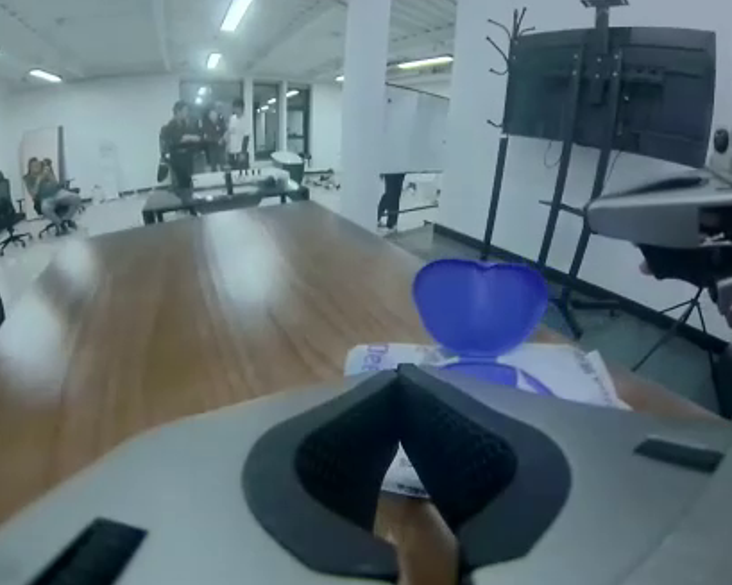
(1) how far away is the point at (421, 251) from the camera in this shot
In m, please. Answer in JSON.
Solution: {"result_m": 2.30}
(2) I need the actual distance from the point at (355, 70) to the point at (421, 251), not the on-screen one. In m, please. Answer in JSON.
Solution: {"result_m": 1.54}
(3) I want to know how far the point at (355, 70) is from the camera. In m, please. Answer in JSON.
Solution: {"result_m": 1.46}
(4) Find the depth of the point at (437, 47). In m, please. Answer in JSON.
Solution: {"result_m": 3.18}
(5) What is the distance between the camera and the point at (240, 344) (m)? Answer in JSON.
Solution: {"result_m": 0.25}
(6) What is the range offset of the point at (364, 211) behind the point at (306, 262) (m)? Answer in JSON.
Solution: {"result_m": 1.59}
